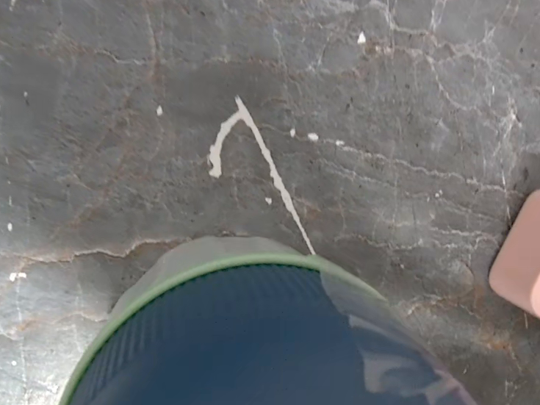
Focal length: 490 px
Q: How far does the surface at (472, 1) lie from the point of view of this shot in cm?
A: About 17.7 centimeters
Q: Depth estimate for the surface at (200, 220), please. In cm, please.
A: About 16.4 centimeters
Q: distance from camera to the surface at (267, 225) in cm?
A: About 16.8 centimeters
